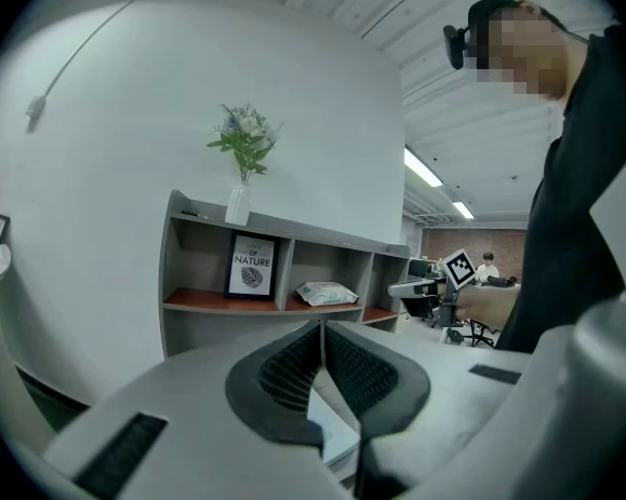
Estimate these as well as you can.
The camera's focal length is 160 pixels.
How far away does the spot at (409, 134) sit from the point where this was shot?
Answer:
about 1749 millimetres
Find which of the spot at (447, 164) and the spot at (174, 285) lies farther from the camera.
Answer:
the spot at (447, 164)
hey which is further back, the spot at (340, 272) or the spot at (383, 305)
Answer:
the spot at (383, 305)
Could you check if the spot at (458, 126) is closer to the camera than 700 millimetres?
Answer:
no
